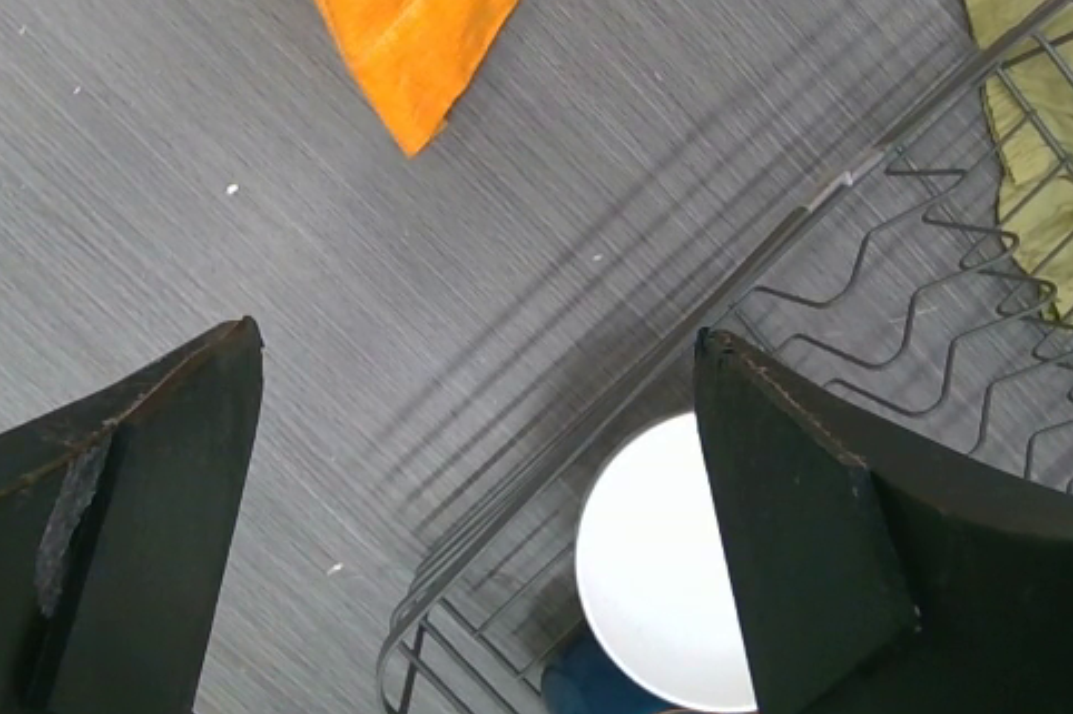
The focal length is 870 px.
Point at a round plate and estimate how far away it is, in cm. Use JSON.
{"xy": [653, 574], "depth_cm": 34.0}
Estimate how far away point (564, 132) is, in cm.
41.1
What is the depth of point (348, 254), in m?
0.40
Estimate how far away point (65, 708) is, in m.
0.08
